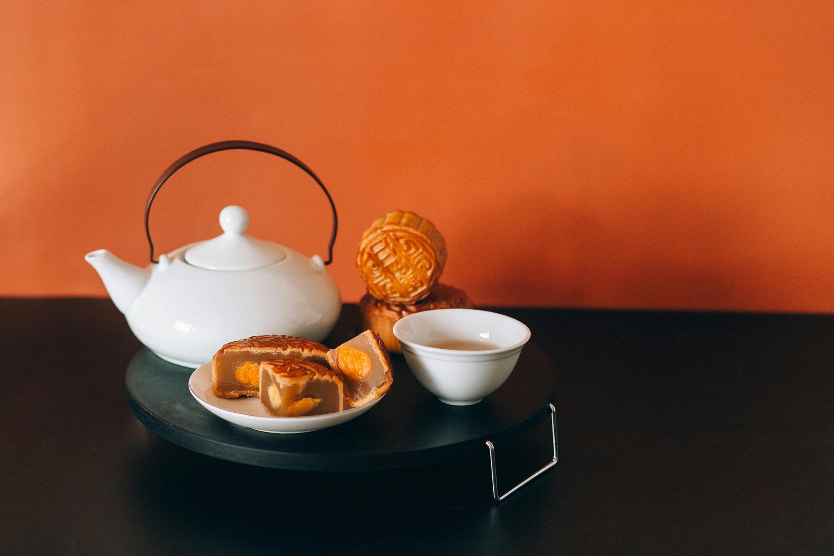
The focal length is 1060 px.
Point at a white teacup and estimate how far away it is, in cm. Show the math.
Pixel: (460, 350)
Opposite edges: (400, 344), (517, 354)
Span in pixels = sqrt((517 - 400)**2 + (354 - 344)**2) = 117 px
Physical span ~ 9.2 cm
Distance = focal length * physical span / span in pixels = 1060 * 9.2 / 117 = 83.4 cm
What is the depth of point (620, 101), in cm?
127.1
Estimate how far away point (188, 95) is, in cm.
129.3
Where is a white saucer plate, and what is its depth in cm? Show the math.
Pixel: (258, 413)
Opposite edges: (192, 395), (372, 406)
Span in pixels = sqrt((372 - 192)**2 + (406 - 395)**2) = 180 px
Physical span ~ 13.4 cm
Distance = focal length * physical span / span in pixels = 1060 * 13.4 / 180 = 78.9 cm
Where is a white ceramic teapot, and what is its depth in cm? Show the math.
Pixel: (222, 284)
Opposite edges: (111, 296), (324, 271)
Span in pixels = sqrt((324 - 111)**2 + (296 - 271)**2) = 214 px
Physical span ~ 18.4 cm
Distance = focal length * physical span / span in pixels = 1060 * 18.4 / 214 = 91.1 cm
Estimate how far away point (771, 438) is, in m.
0.93
